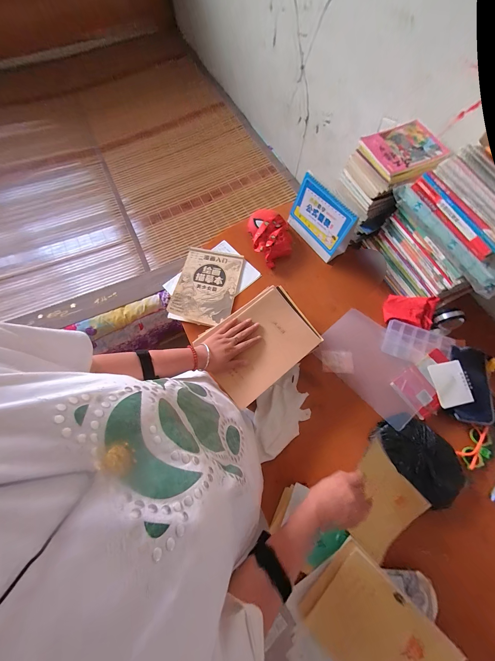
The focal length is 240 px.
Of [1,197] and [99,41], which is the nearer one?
[1,197]

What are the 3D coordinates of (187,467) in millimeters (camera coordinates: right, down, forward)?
(-59, 134, 240)

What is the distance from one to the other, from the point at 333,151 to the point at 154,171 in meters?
0.896

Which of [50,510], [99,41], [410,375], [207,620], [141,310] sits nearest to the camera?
[50,510]

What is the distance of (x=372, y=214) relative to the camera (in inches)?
27.98

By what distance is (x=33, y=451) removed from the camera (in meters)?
0.172

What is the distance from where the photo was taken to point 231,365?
0.568 metres

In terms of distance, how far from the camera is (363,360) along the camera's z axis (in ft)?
2.396

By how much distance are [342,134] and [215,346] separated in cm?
105.4

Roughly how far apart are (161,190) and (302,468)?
135.6 cm

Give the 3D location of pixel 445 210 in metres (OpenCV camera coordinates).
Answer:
(0.444, -0.269, 0.548)

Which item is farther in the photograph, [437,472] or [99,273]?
[99,273]

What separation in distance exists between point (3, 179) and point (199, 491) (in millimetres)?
1703

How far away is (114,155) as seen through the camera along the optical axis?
1294 mm

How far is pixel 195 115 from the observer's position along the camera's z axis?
4.537ft

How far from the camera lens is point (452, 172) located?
1.702 feet

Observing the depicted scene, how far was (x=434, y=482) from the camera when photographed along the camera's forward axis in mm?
528

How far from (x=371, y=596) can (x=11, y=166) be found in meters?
1.988

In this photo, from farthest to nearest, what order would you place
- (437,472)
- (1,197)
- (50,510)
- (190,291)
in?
(1,197)
(190,291)
(437,472)
(50,510)

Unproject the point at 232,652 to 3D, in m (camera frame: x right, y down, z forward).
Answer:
(-0.015, 0.322, 0.244)

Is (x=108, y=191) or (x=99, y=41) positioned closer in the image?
(x=108, y=191)

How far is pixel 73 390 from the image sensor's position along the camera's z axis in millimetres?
224

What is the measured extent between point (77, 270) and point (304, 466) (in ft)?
3.907
